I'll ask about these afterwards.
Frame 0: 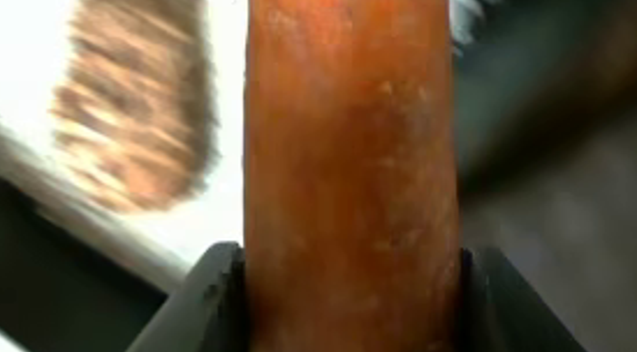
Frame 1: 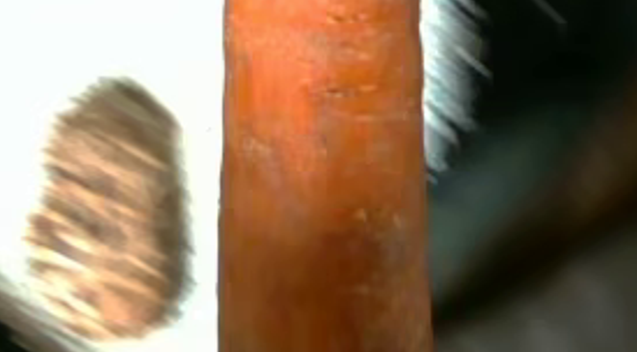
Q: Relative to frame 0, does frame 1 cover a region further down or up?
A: up
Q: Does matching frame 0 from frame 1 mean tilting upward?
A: no
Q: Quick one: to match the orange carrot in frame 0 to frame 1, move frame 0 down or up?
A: down
